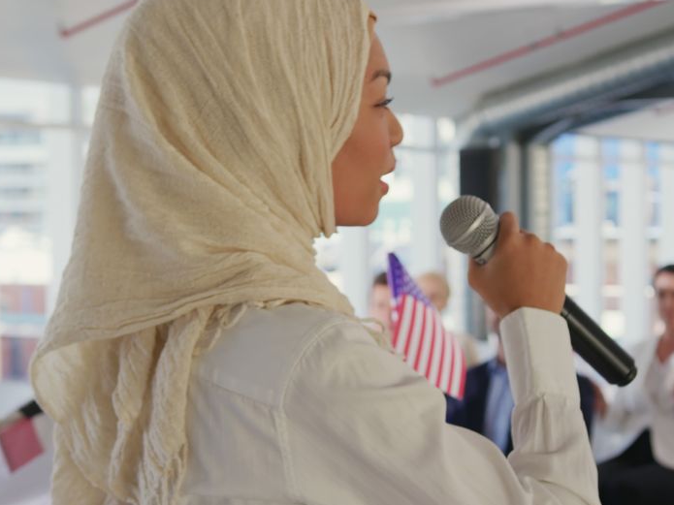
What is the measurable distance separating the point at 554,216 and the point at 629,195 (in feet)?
11.8

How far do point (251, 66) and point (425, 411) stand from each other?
358 millimetres

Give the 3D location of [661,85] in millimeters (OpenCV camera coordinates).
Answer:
(3021, -1553, 9138)

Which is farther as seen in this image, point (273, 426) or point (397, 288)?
point (397, 288)

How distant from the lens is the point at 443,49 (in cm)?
915

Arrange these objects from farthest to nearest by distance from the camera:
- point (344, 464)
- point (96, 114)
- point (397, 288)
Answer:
point (397, 288), point (96, 114), point (344, 464)

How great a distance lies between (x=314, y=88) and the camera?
96cm

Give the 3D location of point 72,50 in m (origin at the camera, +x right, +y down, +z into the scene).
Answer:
(-2.13, -1.63, 8.26)

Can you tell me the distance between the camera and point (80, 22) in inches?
300

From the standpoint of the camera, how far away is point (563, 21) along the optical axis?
27.0 feet

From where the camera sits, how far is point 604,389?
22.9 ft

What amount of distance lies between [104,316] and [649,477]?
12.7 ft

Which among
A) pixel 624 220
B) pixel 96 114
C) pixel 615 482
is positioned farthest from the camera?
pixel 624 220

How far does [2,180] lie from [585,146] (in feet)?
26.9

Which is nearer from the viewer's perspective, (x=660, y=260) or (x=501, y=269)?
(x=501, y=269)

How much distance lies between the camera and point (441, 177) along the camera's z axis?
12526 millimetres

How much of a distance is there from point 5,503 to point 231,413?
8.63 feet

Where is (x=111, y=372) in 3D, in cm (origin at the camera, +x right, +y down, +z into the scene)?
(-23, 12, 105)

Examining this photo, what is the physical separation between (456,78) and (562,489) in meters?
9.45

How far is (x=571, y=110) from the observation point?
947 centimetres

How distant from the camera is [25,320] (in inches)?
446

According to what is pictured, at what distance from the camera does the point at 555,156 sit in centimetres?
1246

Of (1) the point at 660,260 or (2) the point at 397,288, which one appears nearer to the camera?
(2) the point at 397,288
